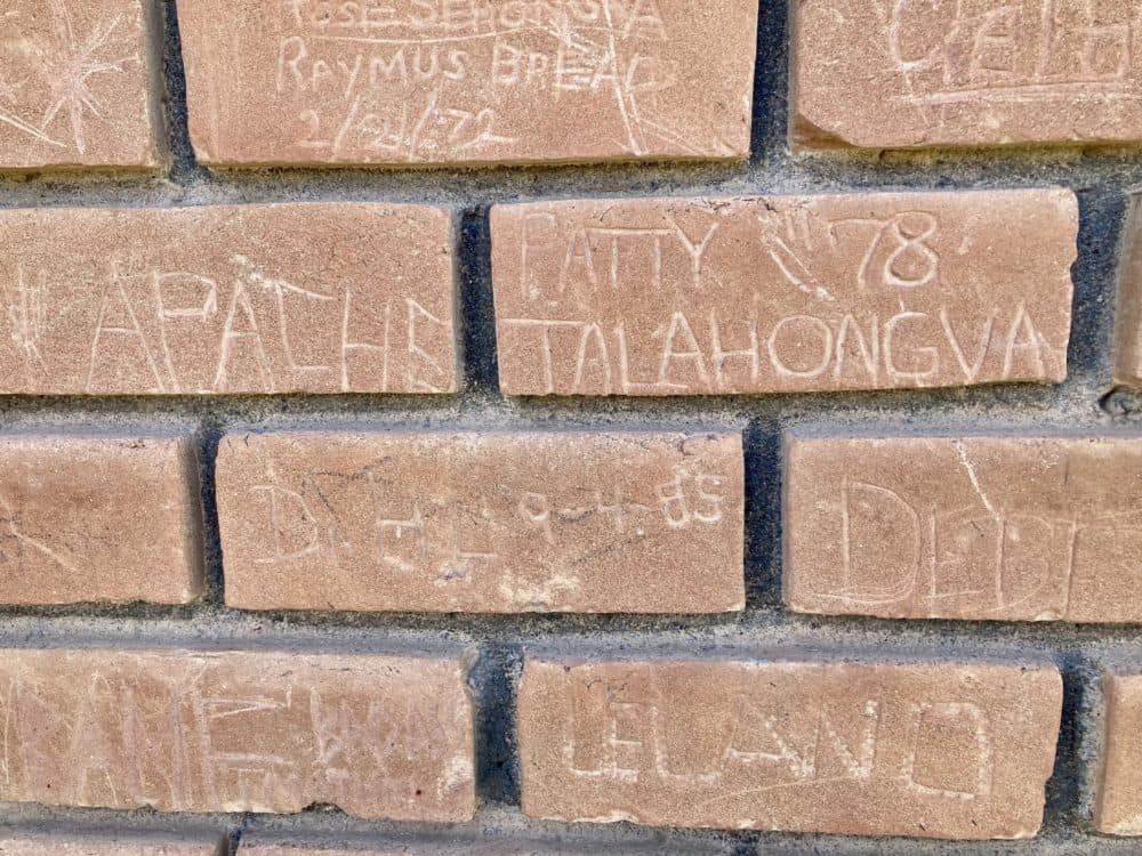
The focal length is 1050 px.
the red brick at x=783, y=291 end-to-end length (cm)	20.2
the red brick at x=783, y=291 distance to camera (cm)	37.0
